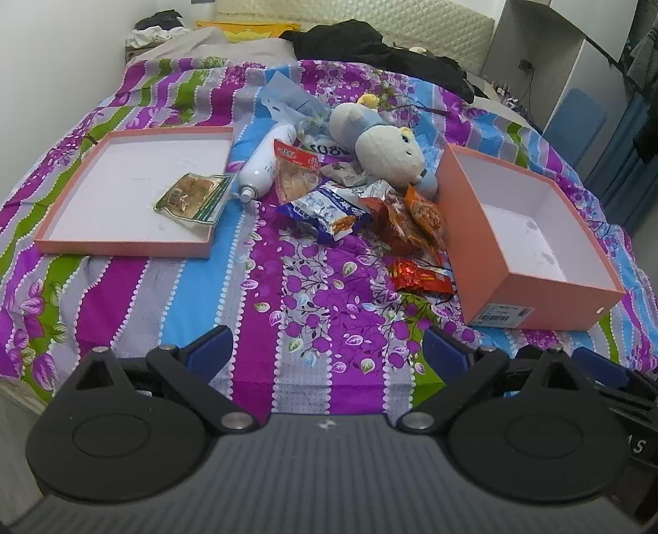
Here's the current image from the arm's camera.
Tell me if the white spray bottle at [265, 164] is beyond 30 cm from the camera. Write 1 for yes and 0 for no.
1
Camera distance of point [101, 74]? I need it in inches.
43.3
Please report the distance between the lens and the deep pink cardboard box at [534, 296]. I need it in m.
0.345
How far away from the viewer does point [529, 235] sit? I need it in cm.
59.8
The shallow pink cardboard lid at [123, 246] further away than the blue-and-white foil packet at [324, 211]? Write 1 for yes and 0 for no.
0
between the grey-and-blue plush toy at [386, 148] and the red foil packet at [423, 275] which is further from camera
grey-and-blue plush toy
